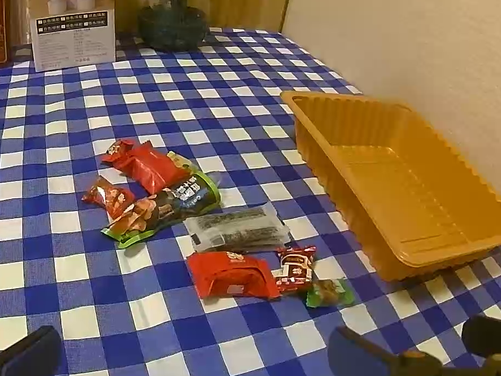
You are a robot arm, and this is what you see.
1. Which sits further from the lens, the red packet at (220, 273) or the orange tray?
The orange tray
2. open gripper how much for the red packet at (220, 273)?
3.5 cm
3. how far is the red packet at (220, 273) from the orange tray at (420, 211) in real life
28.3 cm
